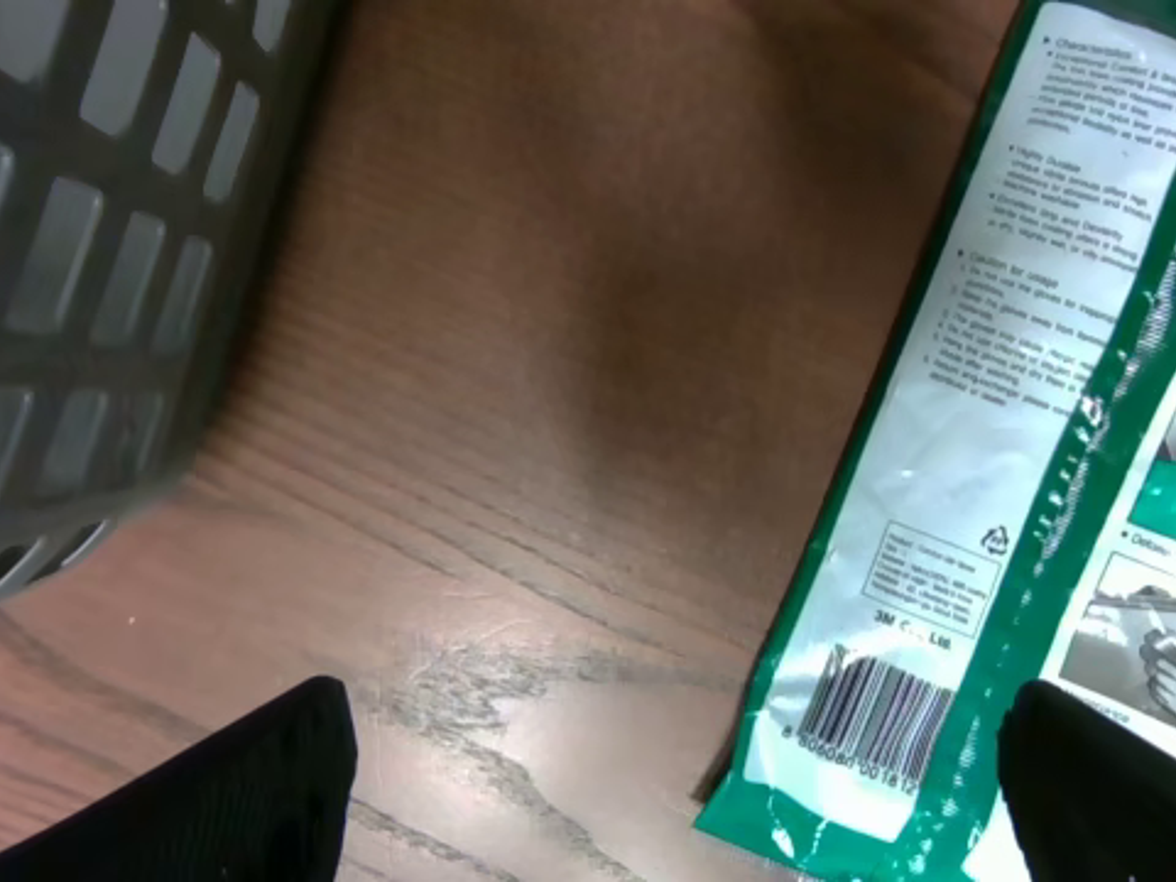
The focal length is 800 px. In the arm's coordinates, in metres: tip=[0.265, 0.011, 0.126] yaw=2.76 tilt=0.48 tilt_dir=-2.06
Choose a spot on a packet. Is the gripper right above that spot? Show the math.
Packet: at (1174, 290)
Going straight down, the gripper lands at: (642, 567)
Offset right in the picture ≈ 0.143 m
Offset up in the picture ≈ 0.078 m
Picture right, in the arm's axes = (cos(yaw), sin(yaw)) = (cos(2.76), sin(2.76)) = (-0.928, 0.372)
Picture up, in the arm's axes = (-sin(yaw), cos(yaw)) = (-0.372, -0.928)
Move = offset right × picture right + offset up × picture up = 0.143 × (-0.928, 0.372) + 0.078 × (-0.372, -0.928) = (-0.162, -0.019) m
Goal = tip + move = (0.265, 0.011) + (-0.162, -0.019) = (0.103, -0.008) m
Length of the move = √((-0.162)² + (-0.019)²) = 0.163 m
Lined up (within 0.02 m)? 0.163 ≥ 0.02, so no
